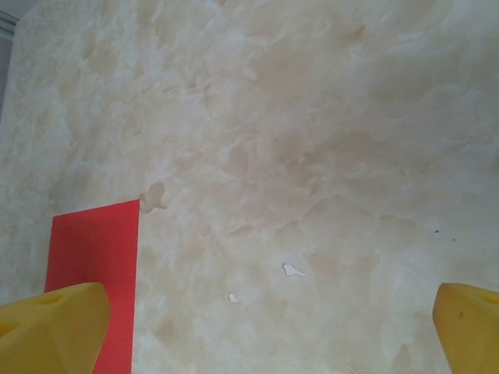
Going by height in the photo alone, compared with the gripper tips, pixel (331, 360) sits lower.
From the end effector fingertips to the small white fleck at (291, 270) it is 12 cm.
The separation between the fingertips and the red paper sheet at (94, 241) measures 32 cm.
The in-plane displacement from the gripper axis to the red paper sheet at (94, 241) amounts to 19 cm left and 15 cm down.
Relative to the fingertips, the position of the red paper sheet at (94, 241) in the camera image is higher.
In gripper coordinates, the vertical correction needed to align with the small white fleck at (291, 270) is 7 cm down.
